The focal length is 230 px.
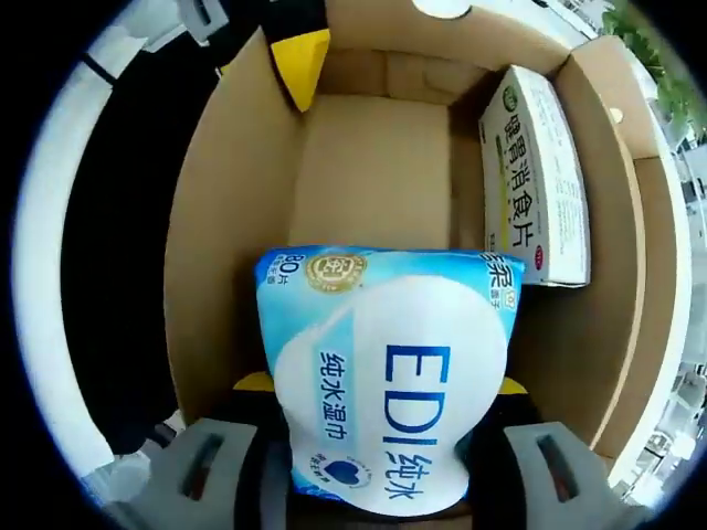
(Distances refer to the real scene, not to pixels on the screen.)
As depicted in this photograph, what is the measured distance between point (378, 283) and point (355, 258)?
0.013 m

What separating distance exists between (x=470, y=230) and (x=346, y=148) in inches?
3.62

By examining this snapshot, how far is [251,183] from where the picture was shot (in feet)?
0.280

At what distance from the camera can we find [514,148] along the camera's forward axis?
0.294 ft

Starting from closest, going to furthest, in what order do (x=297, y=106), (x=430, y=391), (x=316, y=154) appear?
1. (x=430, y=391)
2. (x=297, y=106)
3. (x=316, y=154)

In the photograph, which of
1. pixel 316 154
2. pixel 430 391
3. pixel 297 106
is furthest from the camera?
pixel 316 154

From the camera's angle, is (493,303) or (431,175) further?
(431,175)

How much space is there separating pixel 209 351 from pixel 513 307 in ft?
0.353

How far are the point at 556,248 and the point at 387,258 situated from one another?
6.6 centimetres

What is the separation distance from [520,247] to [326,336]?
89 millimetres

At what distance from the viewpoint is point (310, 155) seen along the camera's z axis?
13.2cm

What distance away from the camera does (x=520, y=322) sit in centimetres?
11.7

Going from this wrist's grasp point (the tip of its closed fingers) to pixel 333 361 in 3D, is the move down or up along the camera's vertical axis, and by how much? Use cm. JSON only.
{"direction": "up", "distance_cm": 2.9}

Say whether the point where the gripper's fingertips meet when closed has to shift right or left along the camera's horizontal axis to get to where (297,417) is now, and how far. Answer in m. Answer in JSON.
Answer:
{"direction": "left", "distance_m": 0.036}

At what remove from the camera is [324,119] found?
5.19 inches

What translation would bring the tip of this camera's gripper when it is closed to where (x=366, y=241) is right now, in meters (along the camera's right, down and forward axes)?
(-0.013, -0.072, 0.004)

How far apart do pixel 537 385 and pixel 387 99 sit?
0.201 meters

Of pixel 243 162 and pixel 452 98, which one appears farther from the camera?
pixel 452 98

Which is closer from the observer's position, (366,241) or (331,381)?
(331,381)

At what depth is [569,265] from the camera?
68 mm

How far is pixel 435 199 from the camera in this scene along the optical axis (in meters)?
0.133

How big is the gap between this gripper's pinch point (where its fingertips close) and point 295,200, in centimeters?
11.2

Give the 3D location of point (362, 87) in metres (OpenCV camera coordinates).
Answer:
(-0.004, -0.125, 0.124)

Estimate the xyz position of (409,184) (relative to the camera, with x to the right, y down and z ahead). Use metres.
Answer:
(0.024, -0.052, 0.133)

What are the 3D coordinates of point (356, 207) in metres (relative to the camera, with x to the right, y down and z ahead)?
(-0.007, -0.037, 0.132)

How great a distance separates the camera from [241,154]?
0.073 metres

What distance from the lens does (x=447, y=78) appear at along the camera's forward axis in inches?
4.08
